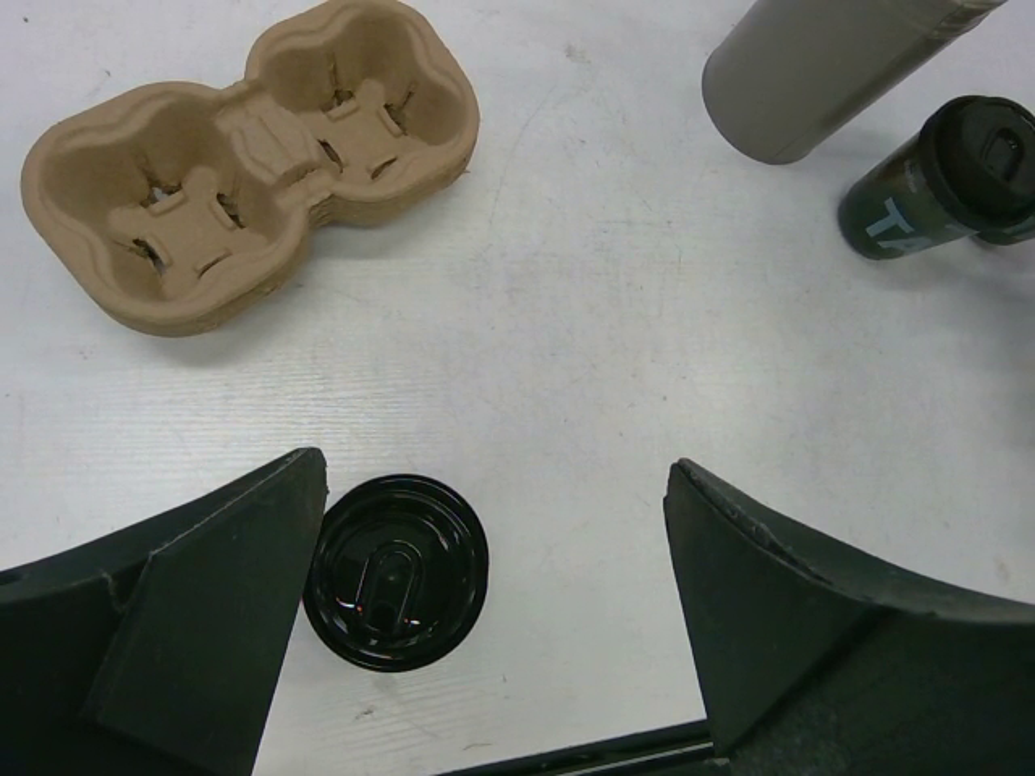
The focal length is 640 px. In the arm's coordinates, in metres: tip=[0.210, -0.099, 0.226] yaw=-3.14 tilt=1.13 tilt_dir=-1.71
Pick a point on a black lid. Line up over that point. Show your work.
Black lid: at (397, 586)
Where the gripper would land: (405, 505)
Gap right in the image ≈ -0.002 m
Gap up in the image ≈ -0.040 m
Image right, in the arm's axes = (cos(yaw), sin(yaw)) = (cos(-3.14), sin(-3.14)) = (-1.000, -0.002)
Image up, in the arm's axes = (-sin(yaw), cos(yaw)) = (0.002, -1.000)
Move = gap right * image right + gap up * image up = -0.002 * (-1.000, -0.002) + (-0.040) * (0.002, -1.000) = (0.002, 0.040) m
Goal = tip + move = (0.210, -0.099) + (0.002, 0.040) = (0.212, -0.059) m
Length of the move = sqrt(0.002^2 + 0.040^2) = 0.040 m
Lined up before moving (within 0.02 m)? 0.040 >= 0.02, so no
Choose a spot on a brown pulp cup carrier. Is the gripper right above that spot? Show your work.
Brown pulp cup carrier: at (178, 194)
Where the gripper would land: (405, 505)
Gap right in the image ≈ -0.124 m
Gap up in the image ≈ 0.154 m
Image right, in the arm's axes = (cos(yaw), sin(yaw)) = (cos(-3.14), sin(-3.14)) = (-1.000, -0.002)
Image up, in the arm's axes = (-sin(yaw), cos(yaw)) = (0.002, -1.000)
Move = gap right * image right + gap up * image up = -0.124 * (-1.000, -0.002) + 0.154 * (0.002, -1.000) = (0.124, -0.154) m
Goal = tip + move = (0.210, -0.099) + (0.124, -0.154) = (0.334, -0.253) m
Length of the move = sqrt(0.124^2 + (-0.154)^2) = 0.198 m
Lined up (within 0.02 m)? 0.198 >= 0.02, so no
